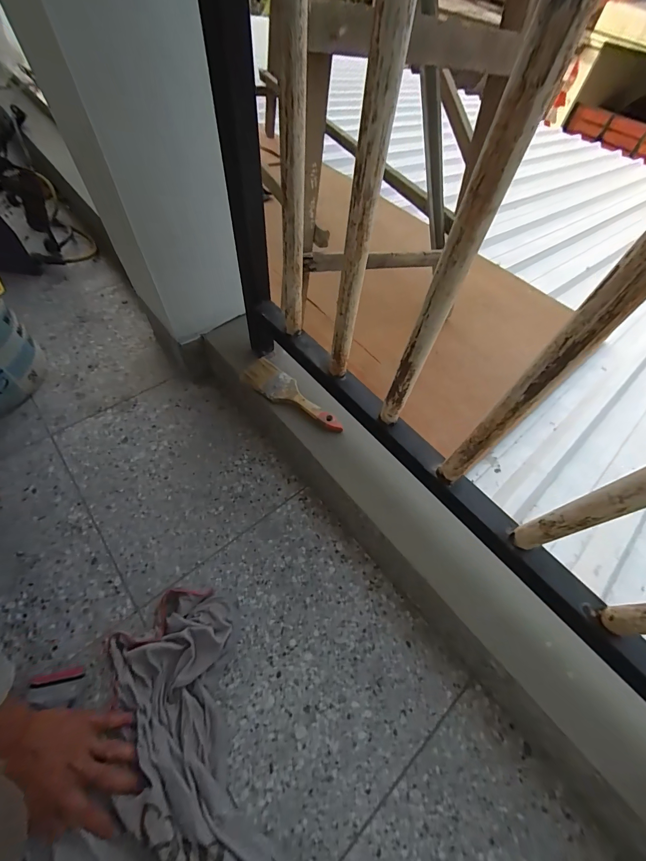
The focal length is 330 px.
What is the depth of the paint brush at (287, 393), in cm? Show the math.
Edges: (250, 365), (339, 433)
Actual span across the view ≈ 20.5 cm
Apparent span = √((339 - 250)² + (433 - 365)²) = 112 px
Depth = focal length × actual span / apparent span = 330 × 20.5 / 112 = 60.4 cm
